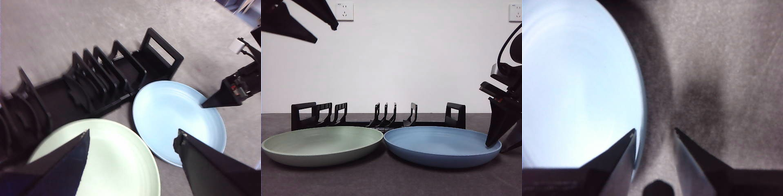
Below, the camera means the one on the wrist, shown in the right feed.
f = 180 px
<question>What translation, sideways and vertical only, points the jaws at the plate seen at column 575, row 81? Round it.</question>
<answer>8 centimeters to the left, 2 centimeters up</answer>
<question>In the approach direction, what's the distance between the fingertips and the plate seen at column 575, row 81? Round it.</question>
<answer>6 centimeters</answer>
